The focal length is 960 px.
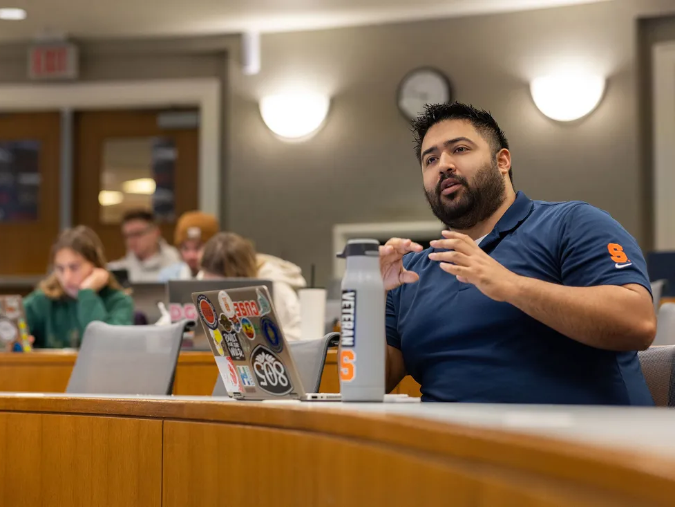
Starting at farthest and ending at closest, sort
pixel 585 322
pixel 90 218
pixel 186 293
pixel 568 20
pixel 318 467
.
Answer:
pixel 90 218 → pixel 568 20 → pixel 186 293 → pixel 585 322 → pixel 318 467

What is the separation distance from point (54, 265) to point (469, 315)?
323cm

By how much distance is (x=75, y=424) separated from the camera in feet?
6.10

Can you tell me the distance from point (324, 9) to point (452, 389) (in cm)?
507

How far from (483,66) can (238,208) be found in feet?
6.54

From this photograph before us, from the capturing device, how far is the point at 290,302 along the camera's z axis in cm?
386

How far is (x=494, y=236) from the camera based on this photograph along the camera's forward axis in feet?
6.28

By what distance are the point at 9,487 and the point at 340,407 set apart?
0.95 meters

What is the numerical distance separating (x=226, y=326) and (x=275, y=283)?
7.14ft

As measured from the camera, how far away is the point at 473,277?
1.58 meters

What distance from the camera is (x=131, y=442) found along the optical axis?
1.74m

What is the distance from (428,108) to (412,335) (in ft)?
1.63

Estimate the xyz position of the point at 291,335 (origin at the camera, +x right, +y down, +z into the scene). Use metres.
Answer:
(-0.18, 0.32, 3.69)

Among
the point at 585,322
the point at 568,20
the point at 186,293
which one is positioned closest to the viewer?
the point at 585,322

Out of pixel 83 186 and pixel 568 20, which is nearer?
pixel 568 20

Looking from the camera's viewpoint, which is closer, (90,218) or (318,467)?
(318,467)

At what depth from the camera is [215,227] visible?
5903mm

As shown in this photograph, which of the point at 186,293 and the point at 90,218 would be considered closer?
the point at 186,293

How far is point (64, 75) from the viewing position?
7.15 m

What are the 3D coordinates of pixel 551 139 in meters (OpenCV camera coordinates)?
(1.41, -0.75, 6.30)

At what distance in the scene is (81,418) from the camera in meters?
1.86

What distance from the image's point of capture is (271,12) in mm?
6572

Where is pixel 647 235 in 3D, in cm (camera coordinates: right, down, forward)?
(199, -12, 616)
